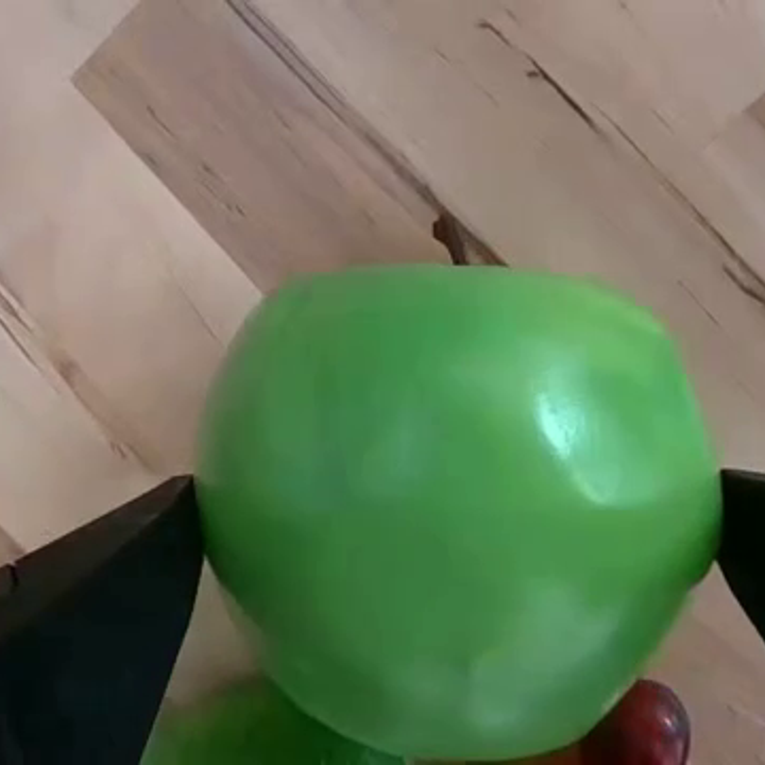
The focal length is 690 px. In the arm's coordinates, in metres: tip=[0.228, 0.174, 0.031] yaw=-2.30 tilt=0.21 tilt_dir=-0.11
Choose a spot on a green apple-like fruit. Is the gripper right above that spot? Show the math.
Green apple-like fruit: pixel (457, 500)
Going straight down, the gripper lands at: (460, 498)
Error right in the image: about 0.000 m
Error up in the image: about 0.011 m
Image right, in the arm's axes = (cos(yaw), sin(yaw)) = (cos(-2.30), sin(-2.30)) = (-0.666, -0.746)
Image up, in the arm's axes = (-sin(yaw), cos(yaw)) = (0.746, -0.666)
Move = error right * image right + error up * image up = 0.000 * (-0.666, -0.746) + 0.011 * (0.746, -0.666) = (0.008, -0.007) m
Target = tip + move = (0.228, 0.174) + (0.008, -0.007) = (0.236, 0.167) m
Distance to move = sqrt(0.008^2 + (-0.007)^2) = 0.011 m
Lined up (within 0.02 m)? 0.011 < 0.02, so yes
